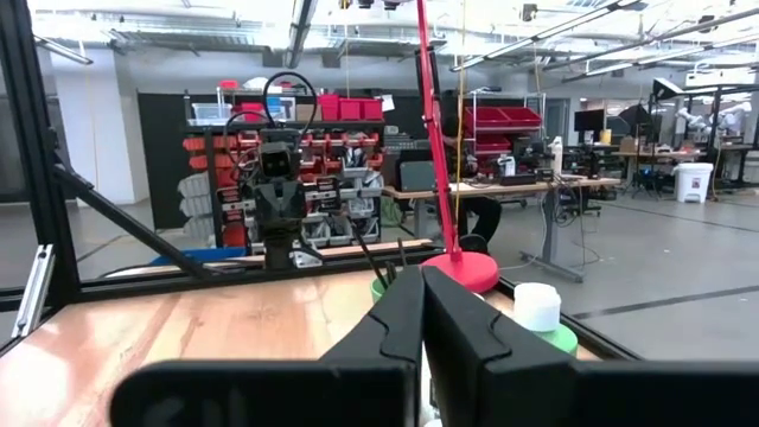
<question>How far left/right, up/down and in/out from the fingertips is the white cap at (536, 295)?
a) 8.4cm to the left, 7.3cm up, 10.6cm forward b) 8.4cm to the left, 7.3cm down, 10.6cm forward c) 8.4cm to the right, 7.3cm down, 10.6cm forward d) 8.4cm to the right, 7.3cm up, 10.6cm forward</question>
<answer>c)</answer>
